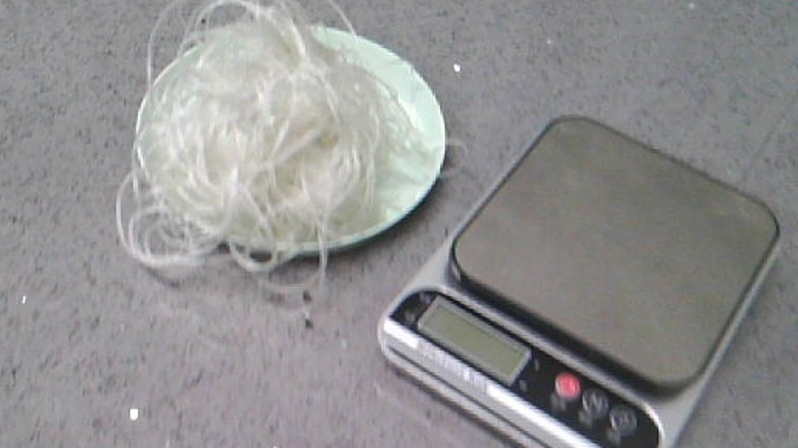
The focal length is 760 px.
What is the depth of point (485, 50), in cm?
52.9
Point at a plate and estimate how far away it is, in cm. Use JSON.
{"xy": [412, 171], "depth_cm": 44.2}
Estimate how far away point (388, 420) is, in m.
0.38
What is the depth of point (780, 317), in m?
0.42
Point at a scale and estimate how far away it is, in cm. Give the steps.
Location: (574, 318)
Edges: (460, 229), (713, 367)
Apparent size = √((713 − 460)² + (367 − 229)²) = 288 px
True size ≈ 14.0 cm
Depth = focal length × true size / apparent size = 760 × 14.0 / 288 = 36.9 cm
